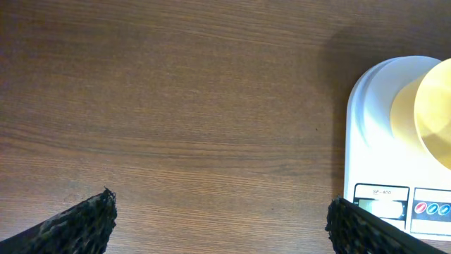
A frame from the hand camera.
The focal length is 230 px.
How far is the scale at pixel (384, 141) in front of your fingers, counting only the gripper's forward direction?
roughly 15.7cm

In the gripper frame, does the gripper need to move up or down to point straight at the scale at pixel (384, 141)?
down

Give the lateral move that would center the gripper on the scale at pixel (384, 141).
18.2cm right

